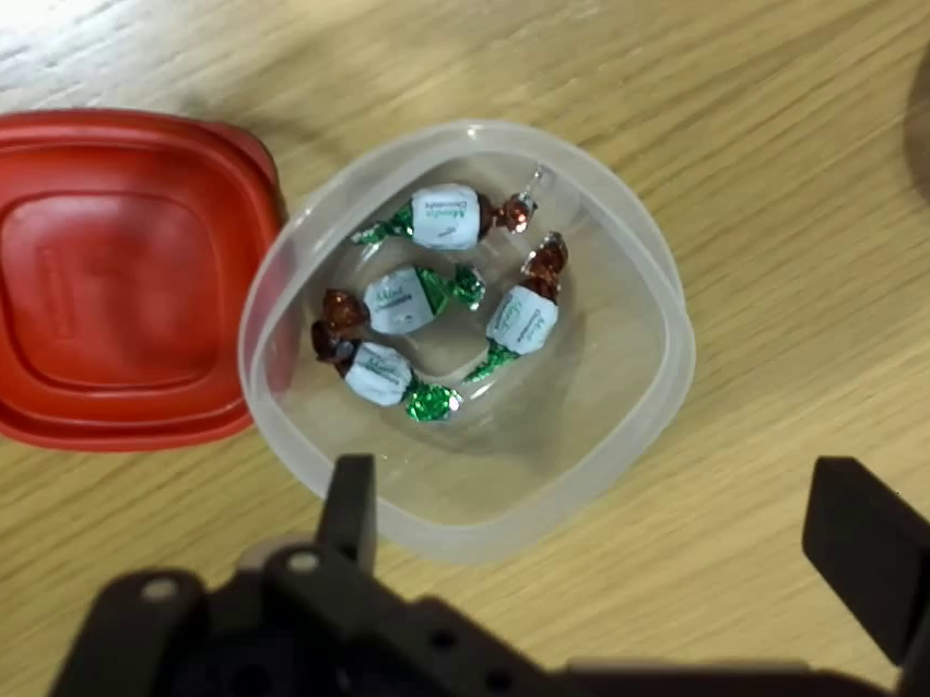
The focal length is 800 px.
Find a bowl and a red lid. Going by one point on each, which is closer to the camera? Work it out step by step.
Bowl: pixel (677, 327), depth ≈ 22.7 cm
Red lid: pixel (105, 294), depth ≈ 26.3 cm
Depths: 22.7 < 26.3
Answer: bowl
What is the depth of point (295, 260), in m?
0.213
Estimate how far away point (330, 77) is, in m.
0.250
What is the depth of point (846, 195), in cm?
29.6
